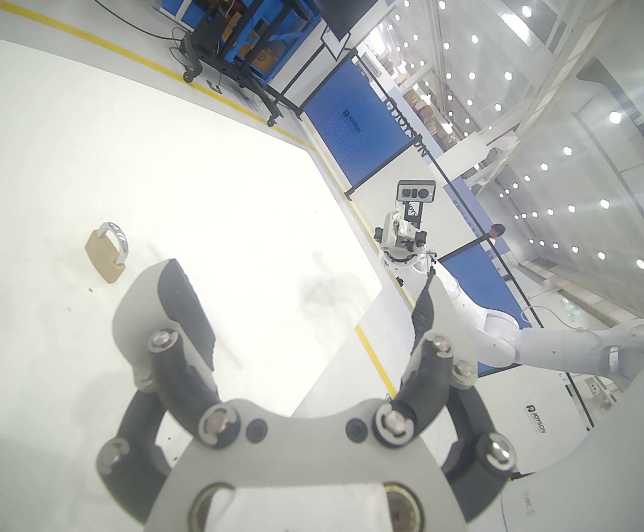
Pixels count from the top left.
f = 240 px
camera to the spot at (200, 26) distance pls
166.9cm or so.
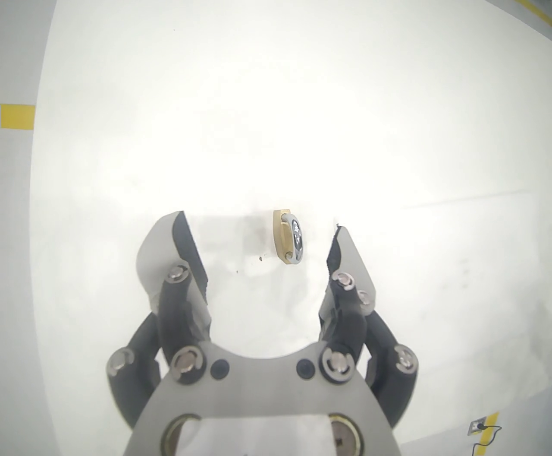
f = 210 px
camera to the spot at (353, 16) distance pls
20.0cm or so.
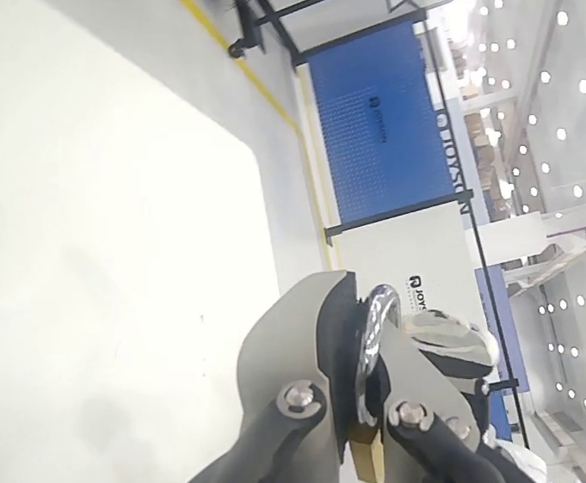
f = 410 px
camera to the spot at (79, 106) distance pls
40.2cm or so.
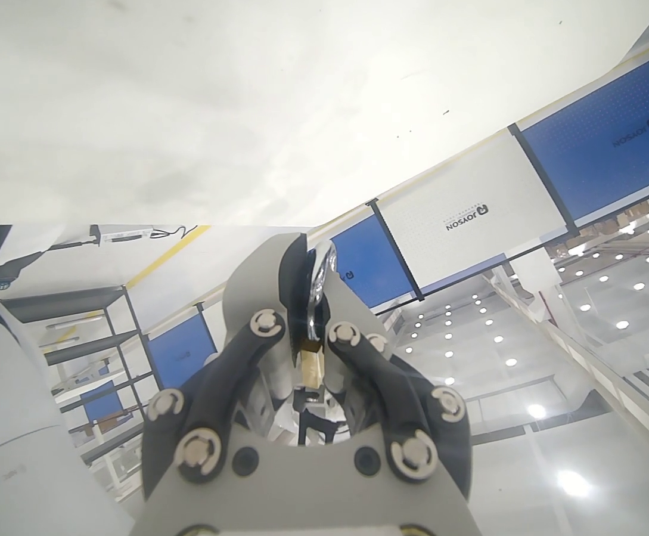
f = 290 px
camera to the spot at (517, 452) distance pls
502.4cm or so.
